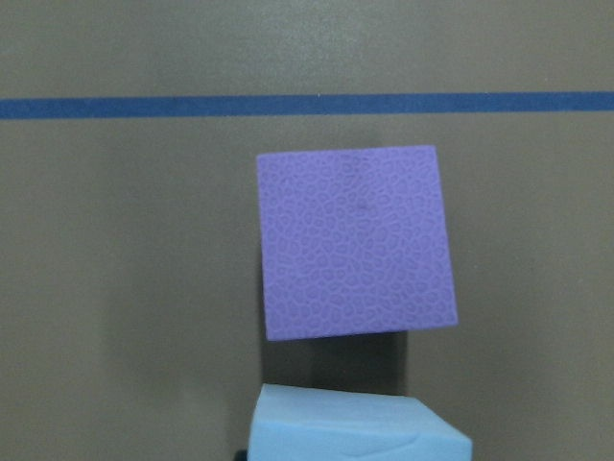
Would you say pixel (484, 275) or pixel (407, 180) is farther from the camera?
pixel (484, 275)

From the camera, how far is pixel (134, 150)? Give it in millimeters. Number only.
204

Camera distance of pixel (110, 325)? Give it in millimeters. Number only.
193

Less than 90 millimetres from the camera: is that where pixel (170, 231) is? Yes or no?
No

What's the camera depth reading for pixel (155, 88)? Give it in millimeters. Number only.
209

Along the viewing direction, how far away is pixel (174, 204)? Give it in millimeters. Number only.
201

